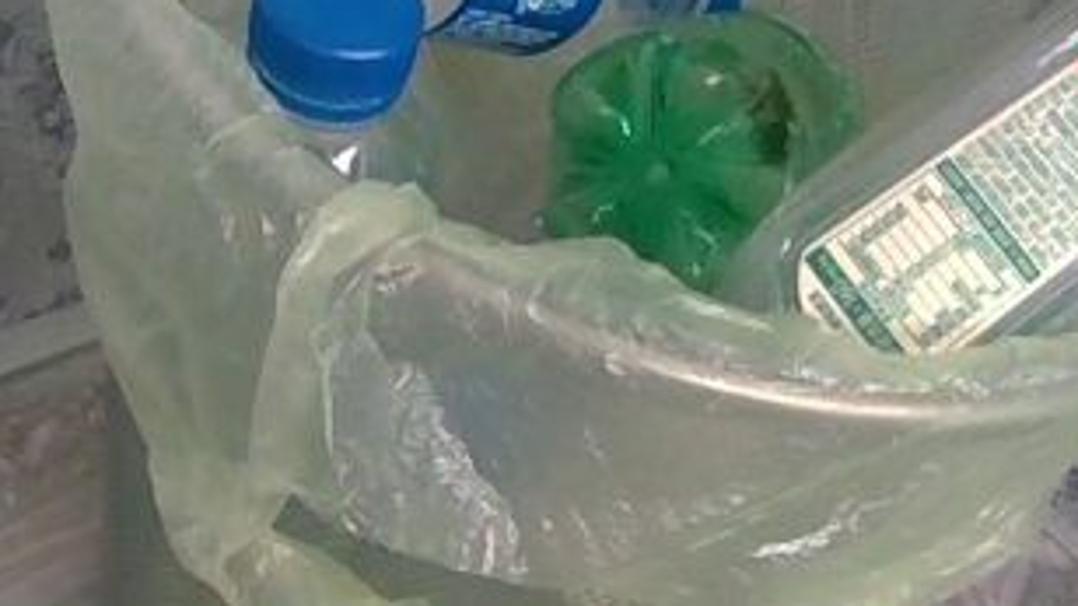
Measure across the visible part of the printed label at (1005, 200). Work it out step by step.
Physical size ~ 2.9 cm
Opposite edges: (964, 142), (1060, 276)
Size in pixels = sqrt((1060 - 964)**2 + (276 - 142)**2) = 165 px
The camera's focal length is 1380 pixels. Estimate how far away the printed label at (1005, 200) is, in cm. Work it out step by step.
Depth = focal length * physical size / size in pixels = 1380 * 2.9 / 165 = 24.3 cm
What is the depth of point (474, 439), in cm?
21.1
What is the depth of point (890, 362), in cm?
22.1
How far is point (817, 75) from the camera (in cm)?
30.3
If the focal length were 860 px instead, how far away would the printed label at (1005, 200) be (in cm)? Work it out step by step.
Depth = focal length * physical size / size in pixels = 860 * 2.9 / 165 = 15.1 cm
